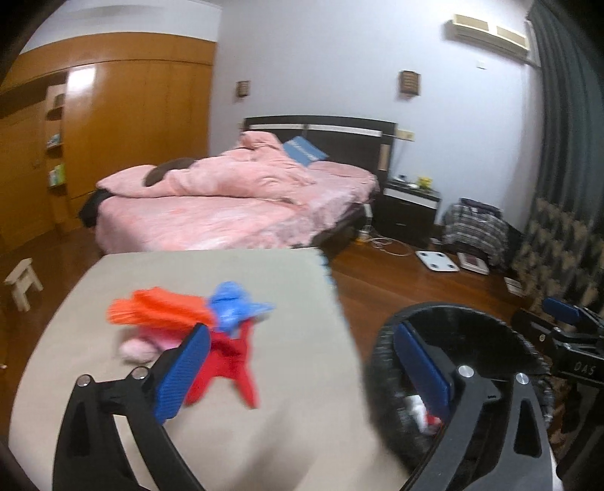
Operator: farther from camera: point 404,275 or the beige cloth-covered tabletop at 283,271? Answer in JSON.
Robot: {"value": "point 404,275"}
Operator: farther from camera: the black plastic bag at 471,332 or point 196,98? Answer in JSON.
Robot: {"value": "point 196,98"}
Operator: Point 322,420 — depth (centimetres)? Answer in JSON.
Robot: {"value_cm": 20.8}
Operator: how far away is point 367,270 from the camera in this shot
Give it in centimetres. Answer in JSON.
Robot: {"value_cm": 144.9}
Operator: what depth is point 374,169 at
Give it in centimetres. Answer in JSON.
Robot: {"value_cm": 203.7}
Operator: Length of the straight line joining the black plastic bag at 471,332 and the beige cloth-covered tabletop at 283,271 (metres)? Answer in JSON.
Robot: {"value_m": 0.406}
